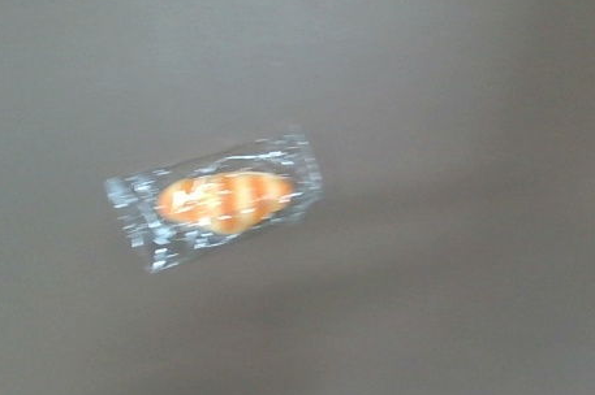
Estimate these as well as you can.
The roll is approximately 0.08 metres in width.
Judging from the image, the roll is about 0.20 metres long.
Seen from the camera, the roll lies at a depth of 0.48 metres.
